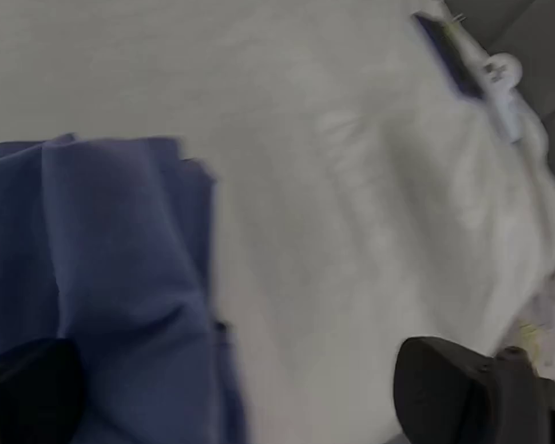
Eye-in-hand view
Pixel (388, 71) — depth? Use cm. 31.0 centimeters
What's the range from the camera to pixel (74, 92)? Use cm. 15.3 centimeters
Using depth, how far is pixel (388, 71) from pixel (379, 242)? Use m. 0.199 meters
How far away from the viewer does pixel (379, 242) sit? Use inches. 8.9 inches
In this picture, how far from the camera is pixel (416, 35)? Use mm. 396 millimeters
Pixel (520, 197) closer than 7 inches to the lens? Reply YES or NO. NO
